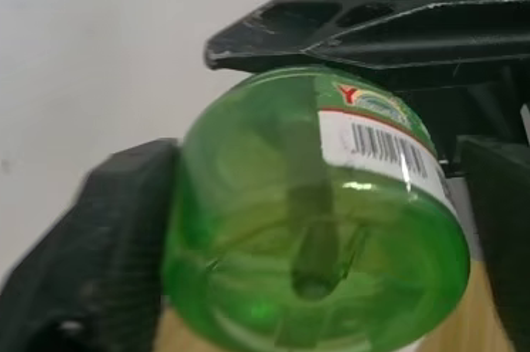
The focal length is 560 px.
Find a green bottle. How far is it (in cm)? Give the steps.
Location: (317, 244)
Edge pixels: (172, 215), (455, 215)
Size in the image = 455 - 172 = 283 px
Physical size ~ 4.3 cm
Depth = focal length * physical size / size in the image = 560 * 4.3 / 283 = 8.5 cm
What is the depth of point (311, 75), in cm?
9.6
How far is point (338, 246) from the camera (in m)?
0.085
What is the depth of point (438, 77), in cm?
10.6
